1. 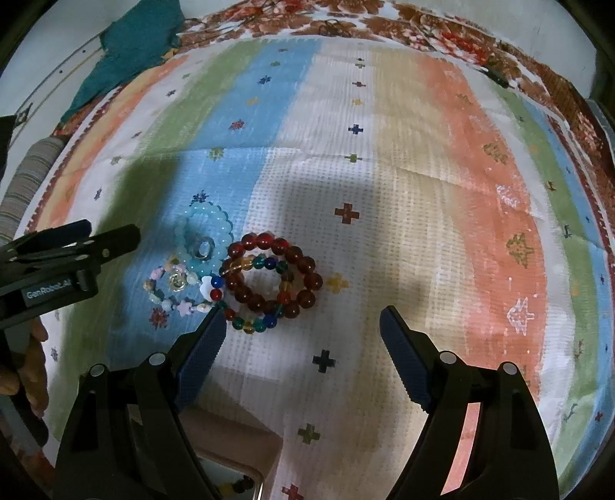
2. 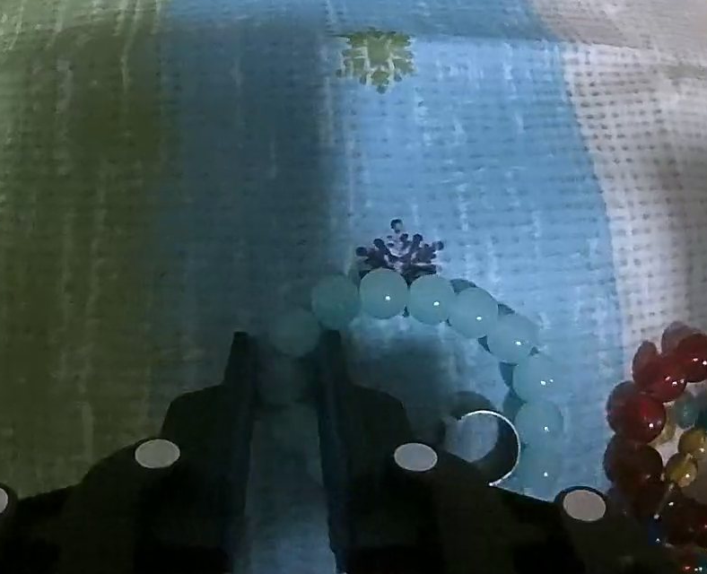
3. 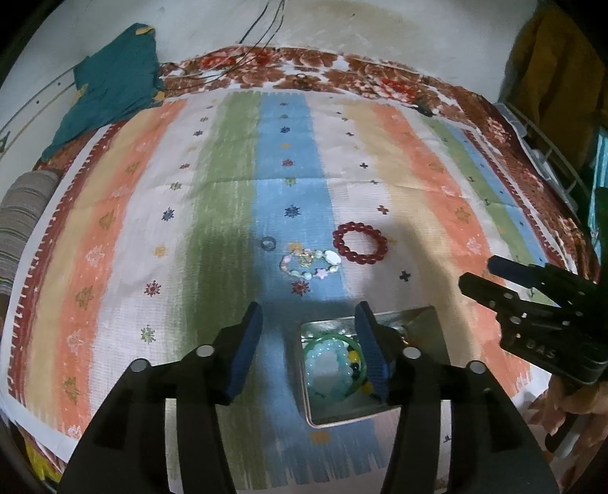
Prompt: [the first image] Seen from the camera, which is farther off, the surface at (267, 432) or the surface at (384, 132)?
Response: surface at (384, 132)

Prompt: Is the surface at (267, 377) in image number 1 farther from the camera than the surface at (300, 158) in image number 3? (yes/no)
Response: No

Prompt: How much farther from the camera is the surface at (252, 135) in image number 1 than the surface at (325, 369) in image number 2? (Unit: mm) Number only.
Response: 127

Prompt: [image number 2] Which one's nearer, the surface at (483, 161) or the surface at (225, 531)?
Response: surface at (225, 531)

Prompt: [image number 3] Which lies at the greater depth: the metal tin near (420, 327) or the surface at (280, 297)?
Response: surface at (280, 297)

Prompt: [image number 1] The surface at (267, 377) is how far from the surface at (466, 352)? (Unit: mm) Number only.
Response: 153

